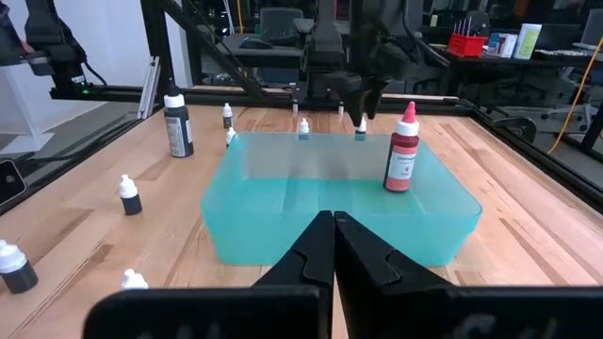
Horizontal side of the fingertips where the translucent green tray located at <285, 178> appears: left
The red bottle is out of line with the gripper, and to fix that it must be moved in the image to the left.
